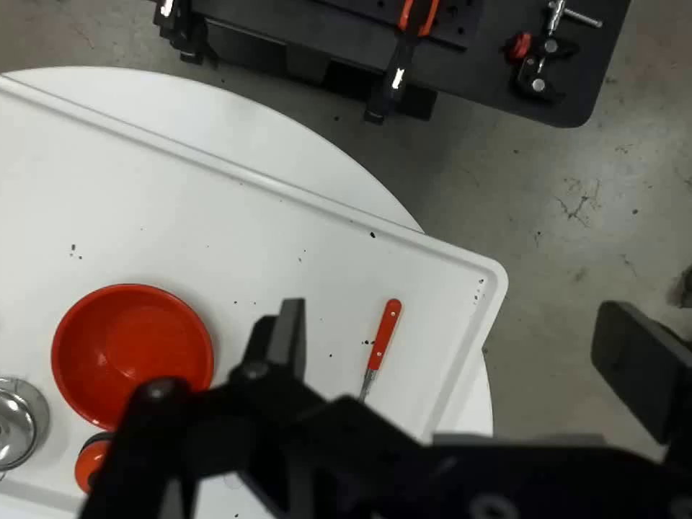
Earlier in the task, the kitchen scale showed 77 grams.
(1) What's the distance to the red bowl at column 125, row 338 from the camera position?
Solution: 59.6 cm.
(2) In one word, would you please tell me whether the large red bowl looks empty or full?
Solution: Empty
(3) Does the spot at pixel column 577, row 432 lie farther from the camera than the spot at pixel column 424, row 54? Reply YES or NO.
Solution: YES.
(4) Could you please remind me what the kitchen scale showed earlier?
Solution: 77 grams
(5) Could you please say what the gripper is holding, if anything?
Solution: The gripper isn't holding anything.
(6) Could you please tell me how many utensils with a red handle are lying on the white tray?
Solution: There is one utensil with a red handle on the white tray.
